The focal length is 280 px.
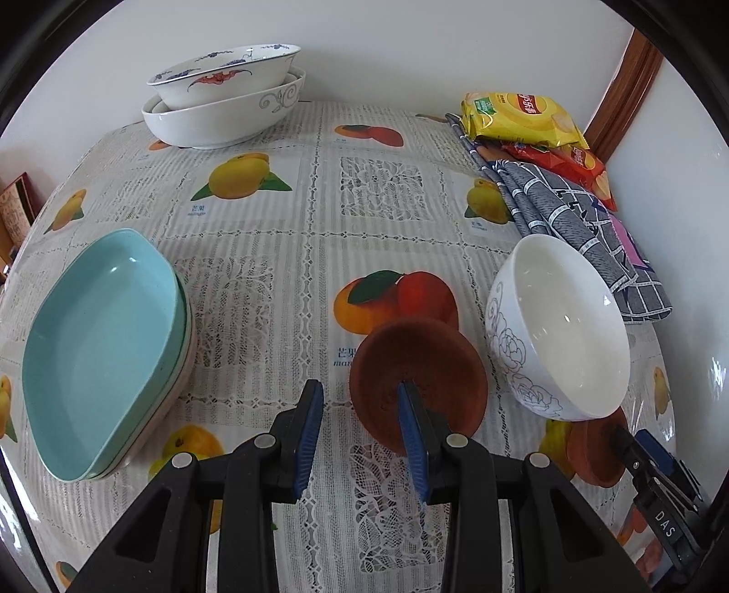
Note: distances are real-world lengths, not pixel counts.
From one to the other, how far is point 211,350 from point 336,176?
18.0cm

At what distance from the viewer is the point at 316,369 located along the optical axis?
0.154m

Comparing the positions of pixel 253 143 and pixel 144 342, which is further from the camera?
pixel 253 143

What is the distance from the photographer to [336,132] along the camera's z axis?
0.904 feet

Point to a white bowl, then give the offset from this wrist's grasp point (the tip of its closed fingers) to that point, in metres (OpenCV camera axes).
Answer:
(561, 329), offset (0.154, -0.026, 0.044)

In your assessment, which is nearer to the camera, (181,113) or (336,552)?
(336,552)

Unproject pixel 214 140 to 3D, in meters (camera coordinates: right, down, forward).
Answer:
(-0.146, -0.177, 0.212)

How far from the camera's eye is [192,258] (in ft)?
0.566

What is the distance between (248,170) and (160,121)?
0.381 ft

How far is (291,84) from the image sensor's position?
0.655ft

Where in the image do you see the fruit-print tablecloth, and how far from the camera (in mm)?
[274, 247], 186 mm

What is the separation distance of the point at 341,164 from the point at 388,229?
3.57 inches

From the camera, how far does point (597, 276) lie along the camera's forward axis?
152mm

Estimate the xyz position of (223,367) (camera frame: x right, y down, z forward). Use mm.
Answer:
(-78, 28, 145)

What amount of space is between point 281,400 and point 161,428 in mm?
76

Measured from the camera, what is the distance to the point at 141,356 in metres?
0.127

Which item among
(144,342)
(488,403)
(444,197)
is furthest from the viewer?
(444,197)

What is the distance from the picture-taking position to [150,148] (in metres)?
0.232

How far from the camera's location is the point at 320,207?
8.27 inches

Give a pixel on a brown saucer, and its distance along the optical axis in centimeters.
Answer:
[417, 370], 14.6 centimeters
